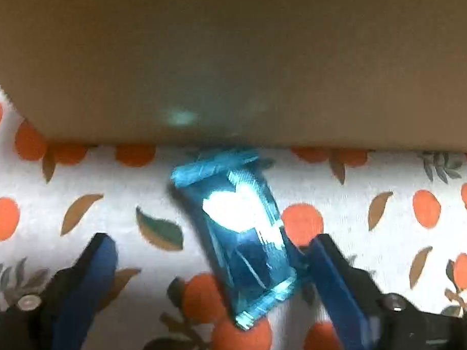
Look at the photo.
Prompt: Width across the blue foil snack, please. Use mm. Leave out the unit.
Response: 31

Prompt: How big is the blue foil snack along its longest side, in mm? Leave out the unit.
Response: 66

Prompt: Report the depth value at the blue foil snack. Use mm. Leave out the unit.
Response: 125

